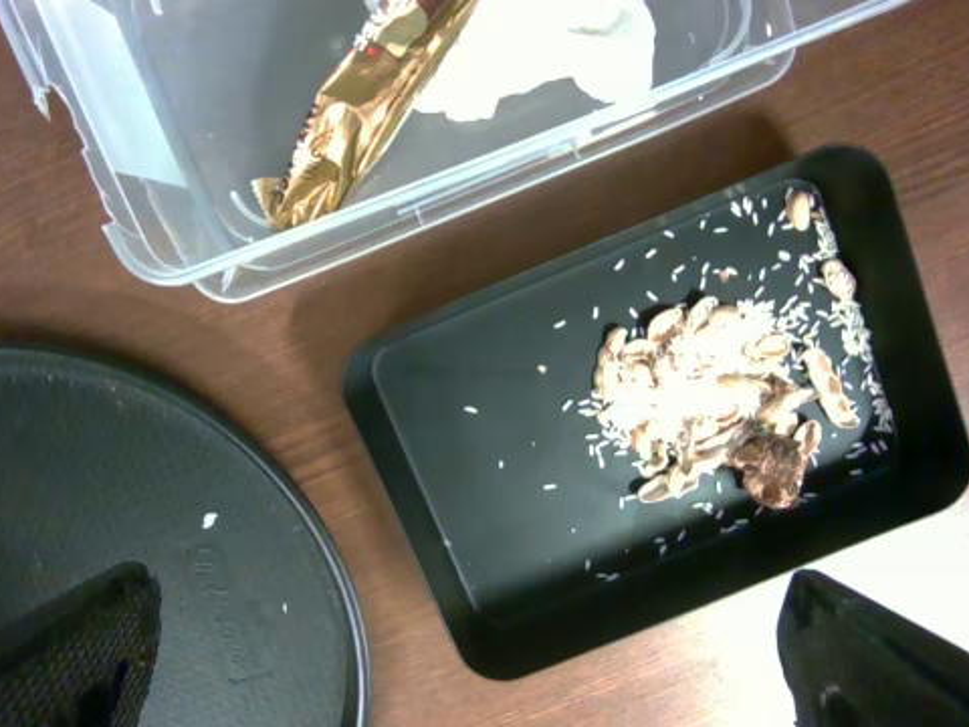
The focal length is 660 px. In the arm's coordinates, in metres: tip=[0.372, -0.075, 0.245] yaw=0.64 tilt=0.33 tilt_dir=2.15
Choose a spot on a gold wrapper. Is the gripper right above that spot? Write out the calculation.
Gold wrapper: pixel (370, 91)
Where the gripper would land: (456, 379)
Offset right in the picture ≈ -0.039 m
Offset up in the picture ≈ 0.131 m
Picture right, in the arm's axes = (cos(yaw), sin(yaw)) = (cos(0.64), sin(0.64)) = (0.802, 0.597)
Picture up, in the arm's axes = (-sin(yaw), cos(yaw)) = (-0.597, 0.802)
Move = offset right * picture right + offset up * picture up = -0.039 * (0.802, 0.597) + 0.131 * (-0.597, 0.802) = (-0.109, 0.082) m
Target = tip + move = (0.372, -0.075) + (-0.109, 0.082) = (0.263, 0.007) m
Distance to move = sqrt((-0.109)^2 + 0.082^2) = 0.136 m
Lined up (within 0.02 m)? 0.136 >= 0.02, so no
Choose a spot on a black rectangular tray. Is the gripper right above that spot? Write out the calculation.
Black rectangular tray: pixel (562, 564)
Where the gripper would land: (456, 379)
Offset right in the picture ≈ 0.058 m
Offset up in the picture ≈ -0.102 m
Picture right, in the arm's axes = (cos(yaw), sin(yaw)) = (cos(0.64), sin(0.64)) = (0.802, 0.597)
Picture up, in the arm's axes = (-sin(yaw), cos(yaw)) = (-0.597, 0.802)
Move = offset right * picture right + offset up * picture up = 0.058 * (0.802, 0.597) + (-0.102) * (-0.597, 0.802) = (0.107, -0.047) m
Target = tip + move = (0.372, -0.075) + (0.107, -0.047) = (0.479, -0.122) m
Distance to move = sqrt(0.107^2 + (-0.047)^2) = 0.117 m
Lined up (within 0.02 m)? 0.117 >= 0.02, so no
